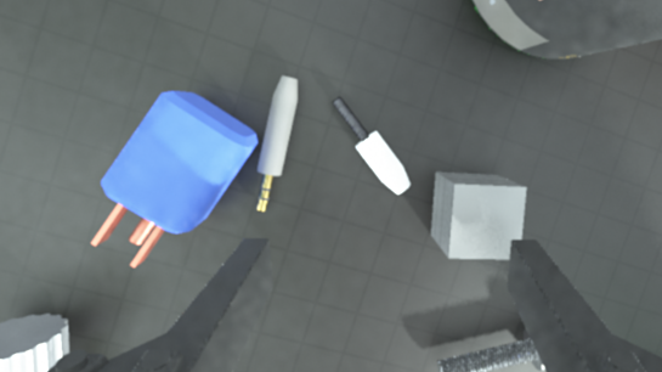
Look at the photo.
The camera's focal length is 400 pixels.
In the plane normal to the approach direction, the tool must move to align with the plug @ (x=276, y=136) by 39 mm to the left and 35 mm up.
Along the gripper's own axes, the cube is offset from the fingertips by 29 mm to the right, 11 mm up and 12 mm forward.
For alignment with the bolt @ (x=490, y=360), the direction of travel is right.
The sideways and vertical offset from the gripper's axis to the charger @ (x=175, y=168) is 62 mm to the left and 31 mm up.
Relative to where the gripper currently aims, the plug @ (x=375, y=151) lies 5 mm to the left and 29 mm up.
